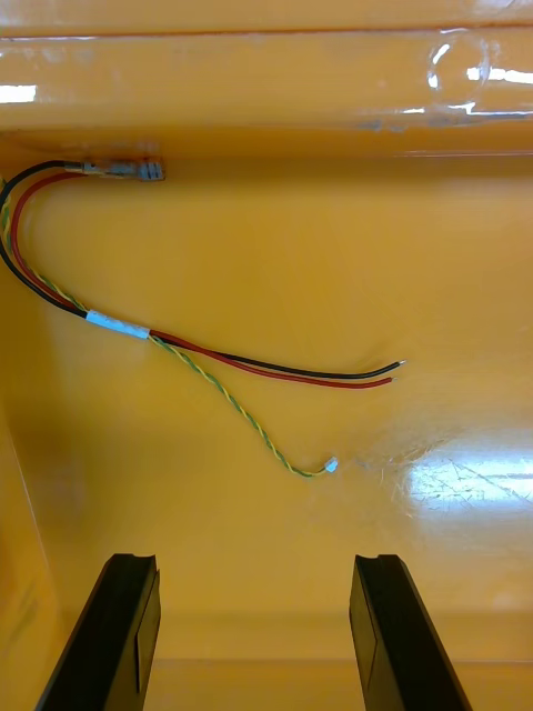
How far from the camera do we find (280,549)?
0.711 ft

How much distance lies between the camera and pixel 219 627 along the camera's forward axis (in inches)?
9.46

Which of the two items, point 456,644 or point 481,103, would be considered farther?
point 456,644

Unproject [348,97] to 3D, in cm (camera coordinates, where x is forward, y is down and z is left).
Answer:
(8.2, -4.9, -1.7)

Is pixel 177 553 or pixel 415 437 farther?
pixel 177 553

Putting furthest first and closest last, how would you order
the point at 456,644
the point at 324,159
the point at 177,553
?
the point at 456,644 > the point at 177,553 > the point at 324,159

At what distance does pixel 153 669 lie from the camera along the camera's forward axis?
0.824ft

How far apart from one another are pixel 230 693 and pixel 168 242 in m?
0.245

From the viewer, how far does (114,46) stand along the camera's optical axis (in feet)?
0.259

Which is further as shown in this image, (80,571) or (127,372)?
(80,571)

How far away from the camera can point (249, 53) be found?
7.9 cm

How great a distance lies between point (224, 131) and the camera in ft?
0.289

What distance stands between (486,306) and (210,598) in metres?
0.197

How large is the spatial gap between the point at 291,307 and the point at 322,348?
0.021 meters

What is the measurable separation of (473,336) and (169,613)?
210 millimetres

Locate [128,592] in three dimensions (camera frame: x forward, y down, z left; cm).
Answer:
(9.0, 4.9, 2.7)

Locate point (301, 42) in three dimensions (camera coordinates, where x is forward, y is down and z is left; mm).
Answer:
(79, -57, -8)

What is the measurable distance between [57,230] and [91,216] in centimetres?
1.4

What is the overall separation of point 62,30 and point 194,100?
26 mm

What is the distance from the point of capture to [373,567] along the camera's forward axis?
0.098 meters

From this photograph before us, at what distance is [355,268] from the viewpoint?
0.531ft

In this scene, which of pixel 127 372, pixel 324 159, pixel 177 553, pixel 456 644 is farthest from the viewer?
pixel 456 644

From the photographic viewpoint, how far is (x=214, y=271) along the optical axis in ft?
0.535
